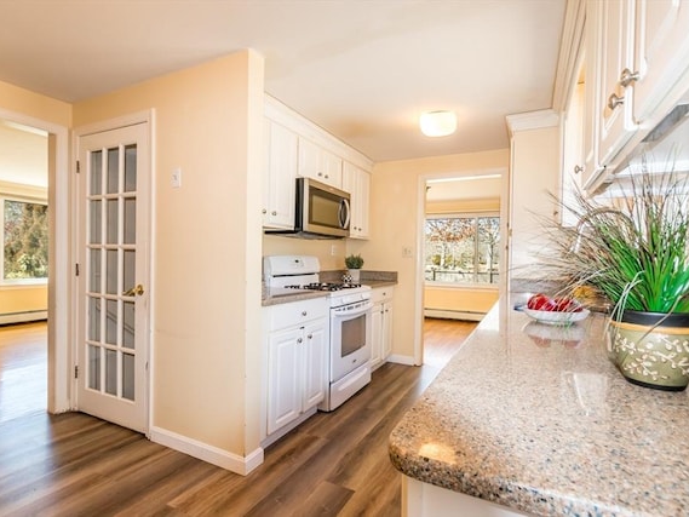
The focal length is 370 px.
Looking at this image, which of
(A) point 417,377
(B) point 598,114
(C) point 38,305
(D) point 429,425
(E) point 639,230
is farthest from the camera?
(C) point 38,305

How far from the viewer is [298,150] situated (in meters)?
2.96

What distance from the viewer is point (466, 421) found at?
2.00 feet

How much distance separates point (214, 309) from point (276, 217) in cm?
90

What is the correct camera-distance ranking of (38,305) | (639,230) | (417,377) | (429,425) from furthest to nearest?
(38,305) > (417,377) > (639,230) > (429,425)

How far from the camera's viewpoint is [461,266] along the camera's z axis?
6.97 meters

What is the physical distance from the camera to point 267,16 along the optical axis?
169 cm

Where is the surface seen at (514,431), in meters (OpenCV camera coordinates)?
(0.26, 0.27, 0.58)

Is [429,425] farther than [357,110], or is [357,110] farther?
[357,110]

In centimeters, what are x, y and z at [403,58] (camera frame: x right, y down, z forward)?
(33, -110, 205)

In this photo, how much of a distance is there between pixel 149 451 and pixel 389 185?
3292 mm

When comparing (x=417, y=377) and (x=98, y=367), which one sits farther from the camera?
(x=417, y=377)

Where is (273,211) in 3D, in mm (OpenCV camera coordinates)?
(-513, -338, 2679)

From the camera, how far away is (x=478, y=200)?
6629mm

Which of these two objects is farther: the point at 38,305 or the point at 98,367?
the point at 38,305

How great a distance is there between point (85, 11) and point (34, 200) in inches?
238

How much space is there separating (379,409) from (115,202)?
7.94ft

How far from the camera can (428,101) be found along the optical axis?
2.60 meters

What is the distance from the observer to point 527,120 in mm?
2758

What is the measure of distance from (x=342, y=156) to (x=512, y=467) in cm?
340

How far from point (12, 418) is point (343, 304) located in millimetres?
2425

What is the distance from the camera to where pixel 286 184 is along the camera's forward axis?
282cm

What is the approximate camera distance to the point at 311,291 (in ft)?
8.80
